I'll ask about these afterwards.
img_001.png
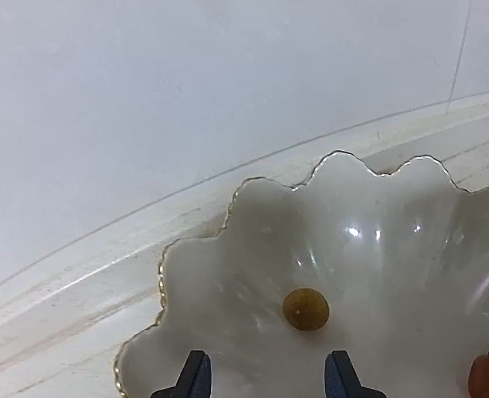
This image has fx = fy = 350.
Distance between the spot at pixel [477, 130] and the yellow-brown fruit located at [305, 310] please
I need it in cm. 28.4
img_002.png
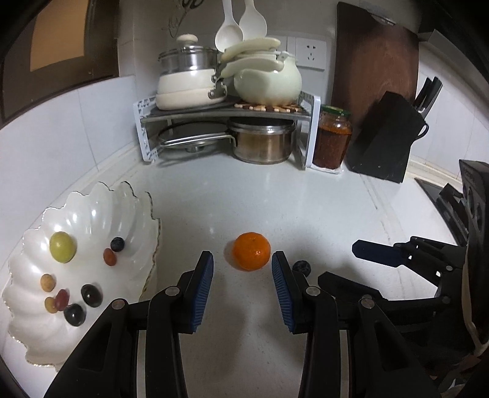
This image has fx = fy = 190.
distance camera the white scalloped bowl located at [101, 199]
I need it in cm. 23.8
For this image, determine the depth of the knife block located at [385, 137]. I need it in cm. 32.3
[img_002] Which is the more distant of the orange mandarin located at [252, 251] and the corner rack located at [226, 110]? corner rack
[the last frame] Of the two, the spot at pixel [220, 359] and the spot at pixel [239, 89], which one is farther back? spot at pixel [239, 89]
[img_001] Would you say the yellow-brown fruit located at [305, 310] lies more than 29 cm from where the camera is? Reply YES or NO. NO
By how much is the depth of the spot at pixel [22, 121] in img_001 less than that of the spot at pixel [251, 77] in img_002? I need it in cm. 16.4
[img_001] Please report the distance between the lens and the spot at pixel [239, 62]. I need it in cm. 18.9
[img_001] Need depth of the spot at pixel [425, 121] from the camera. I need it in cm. 28.7
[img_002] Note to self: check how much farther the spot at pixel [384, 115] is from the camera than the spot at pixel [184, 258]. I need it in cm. 8.0
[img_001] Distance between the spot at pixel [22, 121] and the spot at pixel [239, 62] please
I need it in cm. 11.9
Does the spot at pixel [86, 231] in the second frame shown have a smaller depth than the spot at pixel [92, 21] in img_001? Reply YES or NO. NO
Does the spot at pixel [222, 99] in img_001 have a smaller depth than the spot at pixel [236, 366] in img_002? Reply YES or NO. NO
